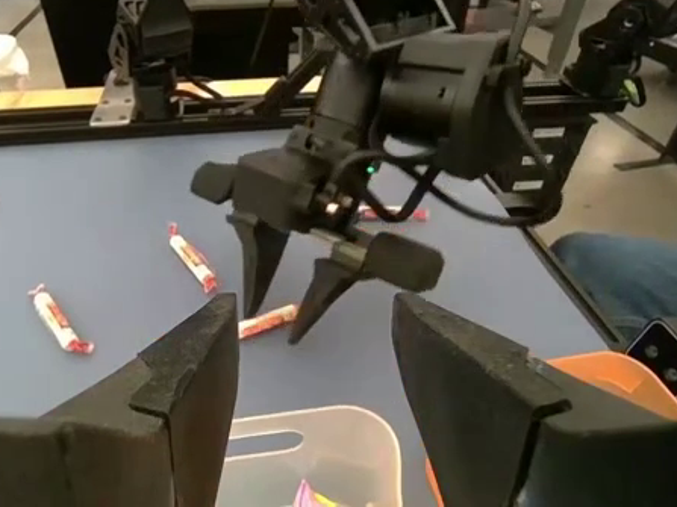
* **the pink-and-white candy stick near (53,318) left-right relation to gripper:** Left.
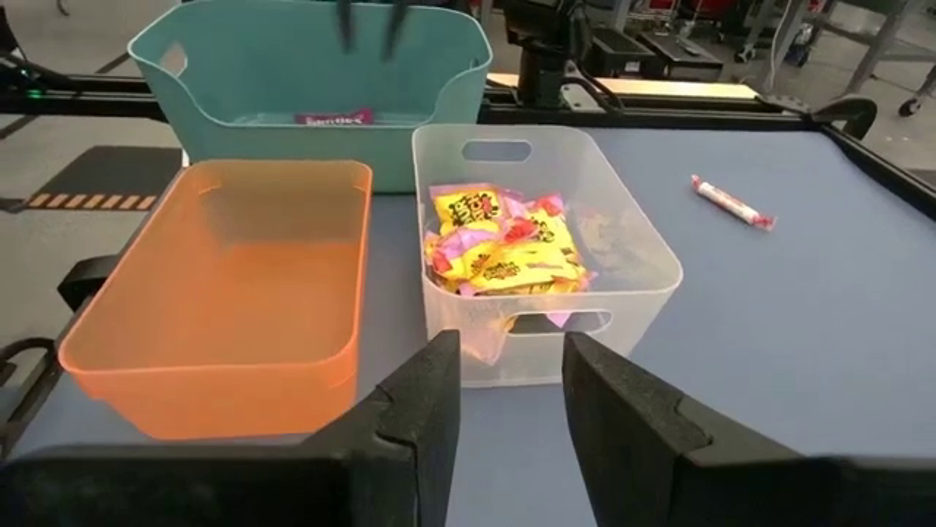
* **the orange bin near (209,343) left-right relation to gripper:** Left.
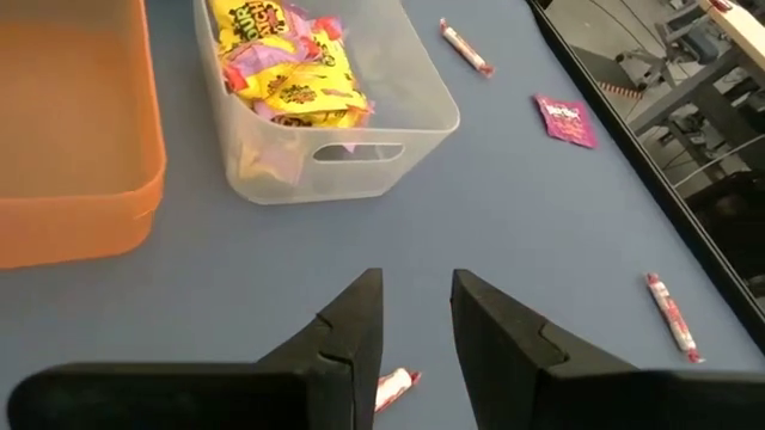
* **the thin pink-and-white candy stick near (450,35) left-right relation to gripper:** Right.
